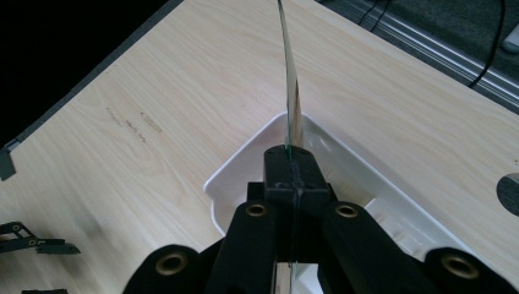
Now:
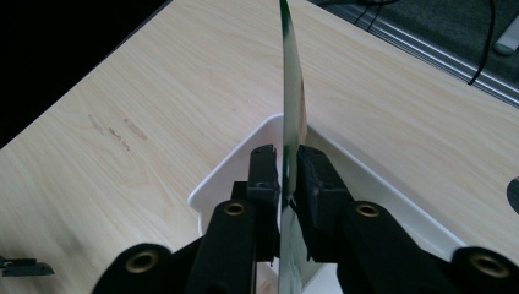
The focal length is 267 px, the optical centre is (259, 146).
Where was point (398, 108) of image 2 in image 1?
[399, 107]
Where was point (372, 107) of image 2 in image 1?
[374, 106]
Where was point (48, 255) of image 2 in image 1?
[72, 236]
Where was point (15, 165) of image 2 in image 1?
[40, 154]
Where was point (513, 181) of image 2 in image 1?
[504, 178]
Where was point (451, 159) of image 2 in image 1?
[446, 157]
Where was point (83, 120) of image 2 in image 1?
[102, 113]
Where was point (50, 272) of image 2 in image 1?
[77, 252]
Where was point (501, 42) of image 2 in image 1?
[509, 40]
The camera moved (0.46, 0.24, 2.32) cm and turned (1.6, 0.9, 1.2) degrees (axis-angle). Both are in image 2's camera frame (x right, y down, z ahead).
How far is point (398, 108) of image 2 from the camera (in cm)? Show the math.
Same point in image 1: (399, 107)
Lens distortion: small
With the camera's turn undone = (399, 107) rotated by (-1.6, -0.9, -1.2) degrees = (392, 112)
Disparity in x = 392 − 398 = -6 px, too small to triangulate
Estimated depth ≈ 32.0 cm
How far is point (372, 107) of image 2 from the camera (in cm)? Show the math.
Same point in image 1: (374, 106)
Lens distortion: small
With the camera's turn undone = (374, 106) rotated by (-1.6, -0.9, -1.2) degrees = (368, 112)
Disparity in y = 112 − 107 = 5 px, too small to triangulate
Estimated depth ≈ 32.6 cm
